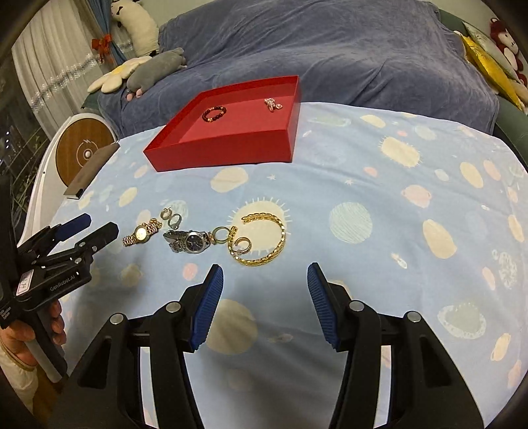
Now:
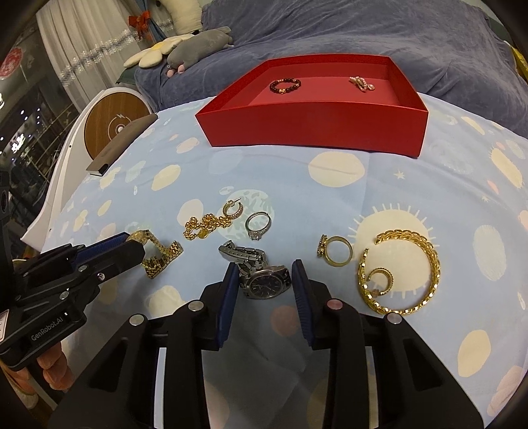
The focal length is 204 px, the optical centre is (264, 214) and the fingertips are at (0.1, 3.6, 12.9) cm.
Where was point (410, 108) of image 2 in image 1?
[278, 129]
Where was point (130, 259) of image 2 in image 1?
[111, 234]
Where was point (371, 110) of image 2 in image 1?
[254, 135]
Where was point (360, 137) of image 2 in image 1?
[249, 155]
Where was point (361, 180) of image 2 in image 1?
[242, 185]
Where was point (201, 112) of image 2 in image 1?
[147, 148]
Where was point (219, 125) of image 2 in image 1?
[160, 158]
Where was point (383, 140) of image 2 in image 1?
[265, 154]
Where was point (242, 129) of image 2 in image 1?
[173, 159]
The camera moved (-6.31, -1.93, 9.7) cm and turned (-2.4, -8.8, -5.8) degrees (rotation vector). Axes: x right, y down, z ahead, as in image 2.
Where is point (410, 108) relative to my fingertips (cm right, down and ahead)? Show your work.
Same point in image 1: (278, 129)
Lens distortion: too large to triangulate
Depth: about 11.2 cm
Right of the camera: about 11.4 cm
Down from the camera: about -8.3 cm
From the fingertips = (right, down, depth) - fingertips = (11.4, -8.3, 11.2) - (0.1, 3.6, 12.9) = (11.3, -11.9, -1.7) cm
Between the fingers? no
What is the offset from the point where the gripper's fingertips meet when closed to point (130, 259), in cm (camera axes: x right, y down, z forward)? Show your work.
Same point in image 1: (111, 234)
Lens distortion: too large to triangulate
Depth: about 11.6 cm
Right of the camera: about -9.2 cm
Down from the camera: about 3.1 cm
From the fingertips = (right, down, depth) - fingertips = (-9.2, 3.1, 11.6) - (0.1, 3.6, 12.9) = (-9.3, -0.5, -1.3) cm
Between the fingers? no
